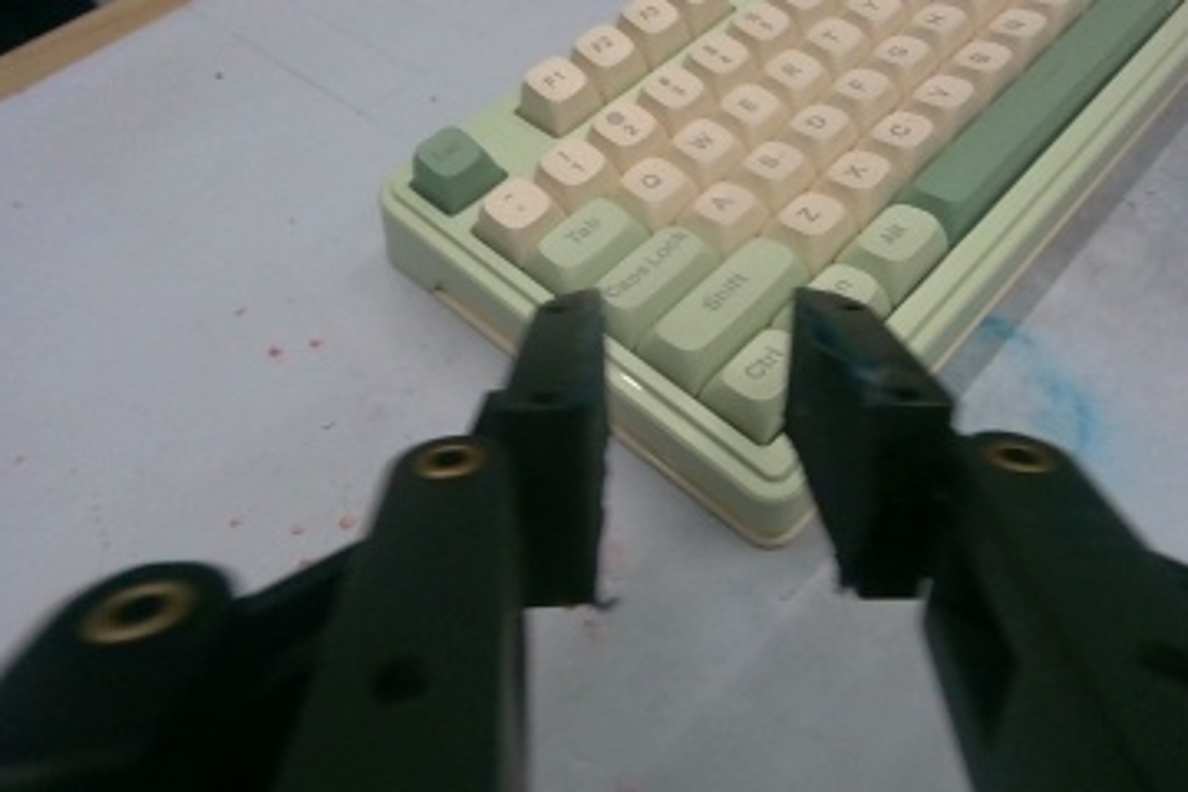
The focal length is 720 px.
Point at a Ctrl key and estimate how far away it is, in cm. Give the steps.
Location: (457, 173)
Opposite edges: (427, 198), (478, 146)
Size in the image = sqrt((478 - 427)**2 + (198 - 146)**2) = 73 px
True size ~ 1.9 cm
Depth = focal length * true size / size in the image = 720 * 1.9 / 73 = 18.7 cm
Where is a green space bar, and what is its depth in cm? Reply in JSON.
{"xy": [971, 173], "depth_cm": 17.1}
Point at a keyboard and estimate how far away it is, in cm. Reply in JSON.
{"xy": [853, 146], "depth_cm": 18.5}
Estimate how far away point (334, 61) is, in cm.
29.1
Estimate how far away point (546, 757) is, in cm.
13.8
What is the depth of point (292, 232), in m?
0.23
